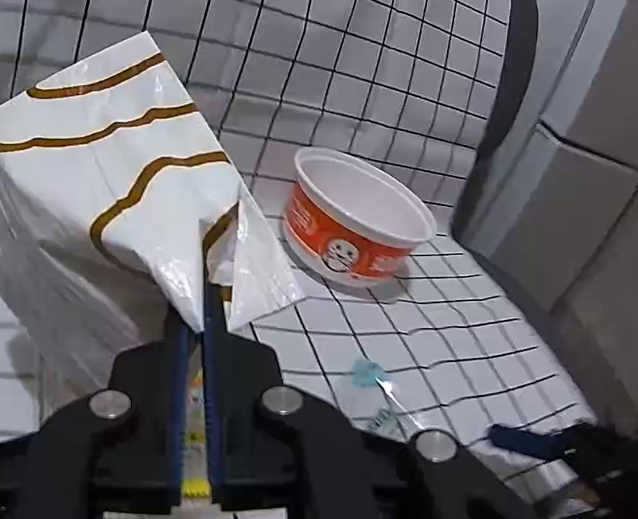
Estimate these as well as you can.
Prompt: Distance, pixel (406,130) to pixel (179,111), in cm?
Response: 40.8 centimeters

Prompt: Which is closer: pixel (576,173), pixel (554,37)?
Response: pixel (554,37)

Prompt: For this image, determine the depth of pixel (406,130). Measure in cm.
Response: 51.9 centimeters

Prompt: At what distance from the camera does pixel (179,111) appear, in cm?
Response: 14.7 centimeters

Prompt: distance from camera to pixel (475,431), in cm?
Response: 36.2 centimeters

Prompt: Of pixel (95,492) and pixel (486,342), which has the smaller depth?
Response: pixel (95,492)

